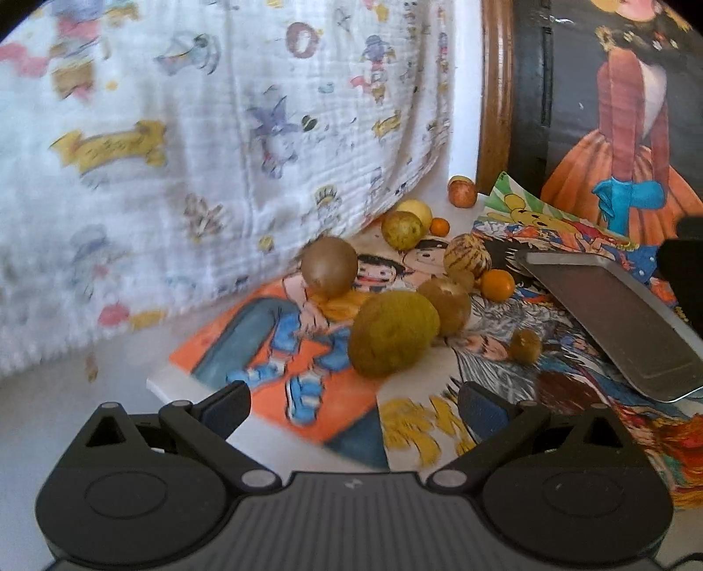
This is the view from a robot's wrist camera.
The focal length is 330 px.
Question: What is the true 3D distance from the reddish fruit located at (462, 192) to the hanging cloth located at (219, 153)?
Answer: It comes to 551 millimeters.

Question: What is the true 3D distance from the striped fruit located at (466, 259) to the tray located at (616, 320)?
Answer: It comes to 199 millimeters.

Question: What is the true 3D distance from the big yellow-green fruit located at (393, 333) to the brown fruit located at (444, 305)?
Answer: It comes to 64 millimeters.

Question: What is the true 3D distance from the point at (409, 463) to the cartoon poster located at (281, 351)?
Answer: It comes to 126 millimeters.

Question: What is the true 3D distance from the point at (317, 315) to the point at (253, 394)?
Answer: It comes to 102 millimeters.

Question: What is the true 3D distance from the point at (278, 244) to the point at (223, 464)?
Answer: It comes to 223 millimeters.

